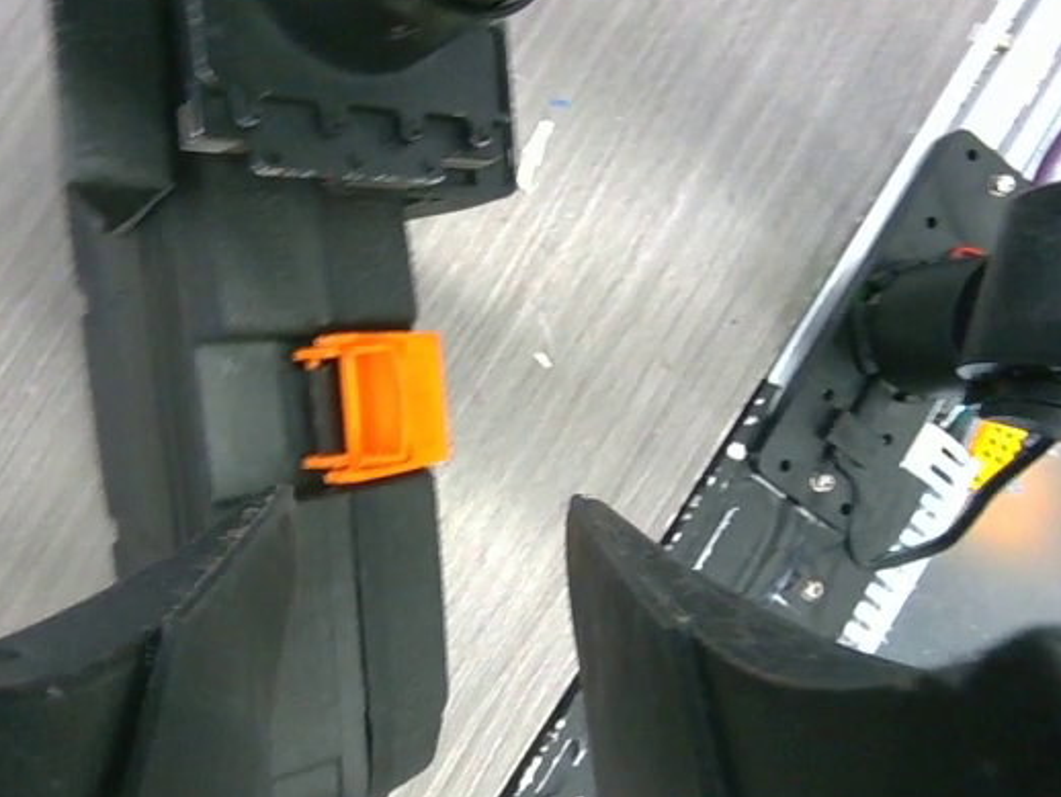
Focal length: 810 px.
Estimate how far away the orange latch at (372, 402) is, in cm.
20.7
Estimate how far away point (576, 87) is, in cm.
36.0
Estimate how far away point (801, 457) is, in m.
0.384
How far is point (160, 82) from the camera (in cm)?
17.7
